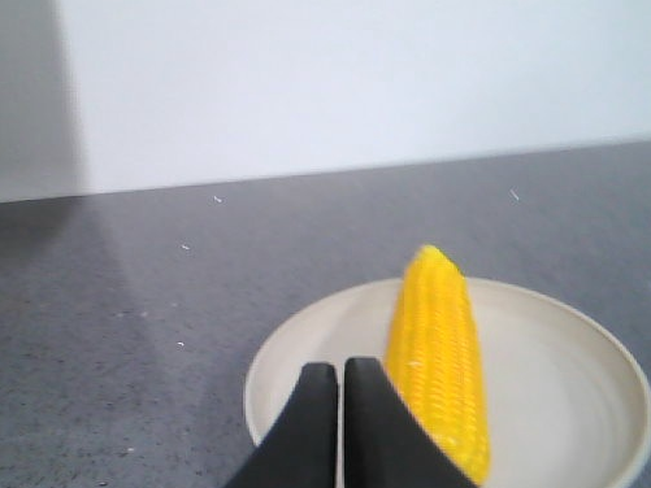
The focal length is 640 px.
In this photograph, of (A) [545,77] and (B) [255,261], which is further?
(A) [545,77]

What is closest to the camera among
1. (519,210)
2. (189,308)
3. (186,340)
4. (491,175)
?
(186,340)

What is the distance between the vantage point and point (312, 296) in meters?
0.458

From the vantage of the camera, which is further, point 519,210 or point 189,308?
point 519,210

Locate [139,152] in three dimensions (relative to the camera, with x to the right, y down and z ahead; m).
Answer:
(-0.196, -0.096, 0.680)

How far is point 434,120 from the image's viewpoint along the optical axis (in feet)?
2.217

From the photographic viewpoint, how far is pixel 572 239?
50.8 cm

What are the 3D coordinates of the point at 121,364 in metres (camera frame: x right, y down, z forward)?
(-0.126, 0.074, 0.401)

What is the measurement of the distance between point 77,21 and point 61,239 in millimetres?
213

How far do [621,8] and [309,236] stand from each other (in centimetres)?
39.0

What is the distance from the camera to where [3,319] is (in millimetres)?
460

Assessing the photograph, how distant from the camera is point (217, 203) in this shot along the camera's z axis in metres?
0.622

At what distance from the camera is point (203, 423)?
0.346 metres

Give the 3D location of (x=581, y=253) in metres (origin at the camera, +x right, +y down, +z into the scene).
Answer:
(0.193, 0.007, 0.486)

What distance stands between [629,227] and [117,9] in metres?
0.499

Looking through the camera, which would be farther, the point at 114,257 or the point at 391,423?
the point at 114,257

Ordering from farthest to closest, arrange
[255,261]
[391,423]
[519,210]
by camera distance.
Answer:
1. [519,210]
2. [255,261]
3. [391,423]

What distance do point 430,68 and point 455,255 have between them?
242mm

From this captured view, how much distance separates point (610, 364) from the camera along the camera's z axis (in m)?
0.334

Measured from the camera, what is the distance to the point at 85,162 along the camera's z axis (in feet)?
2.239

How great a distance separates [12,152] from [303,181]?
0.302 meters

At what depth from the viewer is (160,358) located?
402 mm

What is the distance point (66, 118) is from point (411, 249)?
0.386 metres
